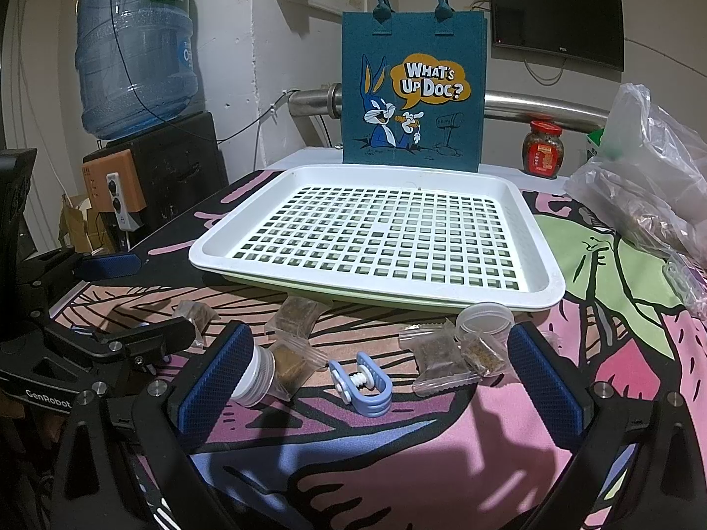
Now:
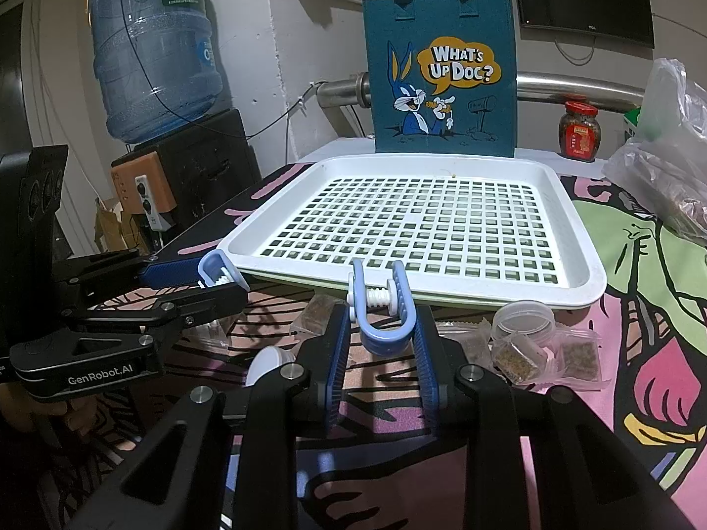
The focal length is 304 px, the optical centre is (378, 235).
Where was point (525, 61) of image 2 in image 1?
[494, 79]
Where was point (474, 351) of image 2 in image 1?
[444, 349]
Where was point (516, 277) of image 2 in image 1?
[479, 283]
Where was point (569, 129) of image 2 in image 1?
[533, 147]
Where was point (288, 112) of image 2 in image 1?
[260, 118]
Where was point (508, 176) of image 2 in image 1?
[472, 190]
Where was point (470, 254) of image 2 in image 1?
[435, 262]
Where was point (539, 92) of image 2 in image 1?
[505, 110]
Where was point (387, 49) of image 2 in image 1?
[361, 62]
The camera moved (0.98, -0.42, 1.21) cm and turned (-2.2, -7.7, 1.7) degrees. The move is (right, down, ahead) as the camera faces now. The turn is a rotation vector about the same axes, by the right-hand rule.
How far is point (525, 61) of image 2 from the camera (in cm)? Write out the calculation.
In image 1: (494, 79)
Lens distortion: too large to triangulate
Estimated depth ~ 123.3 cm
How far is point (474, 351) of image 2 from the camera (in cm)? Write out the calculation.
In image 1: (444, 349)
Lens distortion: too large to triangulate
Estimated depth ~ 15.7 cm
